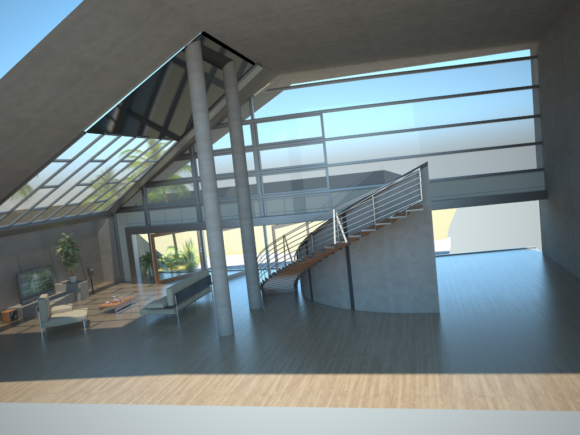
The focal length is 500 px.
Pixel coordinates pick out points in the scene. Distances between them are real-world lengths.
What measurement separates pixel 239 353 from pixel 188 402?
7.48ft

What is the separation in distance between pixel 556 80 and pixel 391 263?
7.63 m

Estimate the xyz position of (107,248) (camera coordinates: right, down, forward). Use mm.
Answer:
(-7592, 1287, 20941)

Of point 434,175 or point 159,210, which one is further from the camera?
point 159,210

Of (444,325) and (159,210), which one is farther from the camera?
(159,210)

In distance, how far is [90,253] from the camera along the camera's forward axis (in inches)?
808

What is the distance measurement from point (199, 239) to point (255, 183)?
4305mm

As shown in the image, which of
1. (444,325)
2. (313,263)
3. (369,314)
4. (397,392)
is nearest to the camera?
(397,392)

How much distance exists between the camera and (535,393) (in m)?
7.58

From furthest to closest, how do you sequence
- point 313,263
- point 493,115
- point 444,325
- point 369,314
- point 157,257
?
1. point 157,257
2. point 493,115
3. point 313,263
4. point 369,314
5. point 444,325

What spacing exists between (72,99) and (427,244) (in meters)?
8.62

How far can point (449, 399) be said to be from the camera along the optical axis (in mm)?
7695

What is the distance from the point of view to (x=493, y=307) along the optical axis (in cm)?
1204

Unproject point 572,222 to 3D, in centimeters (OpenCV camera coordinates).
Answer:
(794, 15, 1410)

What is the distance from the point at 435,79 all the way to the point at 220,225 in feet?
31.3

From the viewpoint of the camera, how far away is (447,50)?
16.2 m

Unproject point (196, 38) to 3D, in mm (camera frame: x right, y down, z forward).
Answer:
(-2124, -4087, 11452)

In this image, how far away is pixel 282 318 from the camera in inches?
514

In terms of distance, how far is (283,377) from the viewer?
9185 millimetres

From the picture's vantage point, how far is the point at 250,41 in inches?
499

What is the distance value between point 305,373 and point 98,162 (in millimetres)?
9178

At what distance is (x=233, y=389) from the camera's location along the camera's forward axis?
888 centimetres

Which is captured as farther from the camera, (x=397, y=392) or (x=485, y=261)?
(x=485, y=261)
